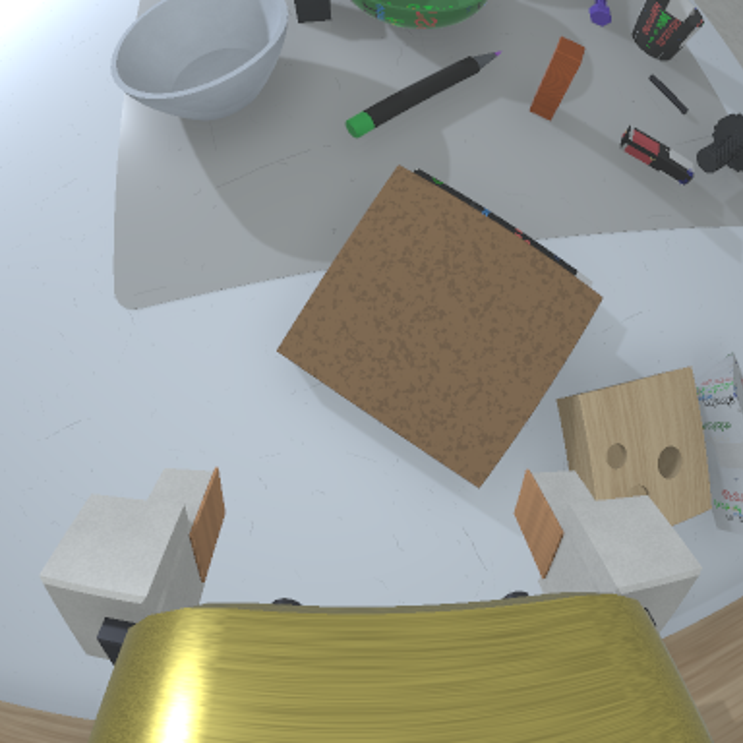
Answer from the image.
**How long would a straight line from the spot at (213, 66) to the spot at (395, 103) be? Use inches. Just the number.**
5.8

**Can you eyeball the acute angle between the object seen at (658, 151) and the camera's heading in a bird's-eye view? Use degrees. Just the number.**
65

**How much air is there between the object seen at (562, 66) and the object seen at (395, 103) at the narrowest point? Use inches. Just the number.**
1.6

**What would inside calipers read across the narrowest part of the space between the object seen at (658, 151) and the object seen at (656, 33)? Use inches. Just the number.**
4.9

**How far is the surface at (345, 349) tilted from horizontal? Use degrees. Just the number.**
11

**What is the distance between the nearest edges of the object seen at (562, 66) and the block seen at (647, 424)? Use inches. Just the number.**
7.4

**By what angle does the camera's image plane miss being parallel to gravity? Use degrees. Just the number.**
83

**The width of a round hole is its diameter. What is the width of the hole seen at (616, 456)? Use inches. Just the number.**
0.5

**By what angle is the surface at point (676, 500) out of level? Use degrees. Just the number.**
0

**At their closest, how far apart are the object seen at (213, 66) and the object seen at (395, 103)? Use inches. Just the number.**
2.4

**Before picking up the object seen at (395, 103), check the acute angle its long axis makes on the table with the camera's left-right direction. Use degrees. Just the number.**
37

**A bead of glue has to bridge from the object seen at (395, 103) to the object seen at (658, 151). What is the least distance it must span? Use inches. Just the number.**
4.3

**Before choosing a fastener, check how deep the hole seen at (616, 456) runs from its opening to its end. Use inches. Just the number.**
0.2

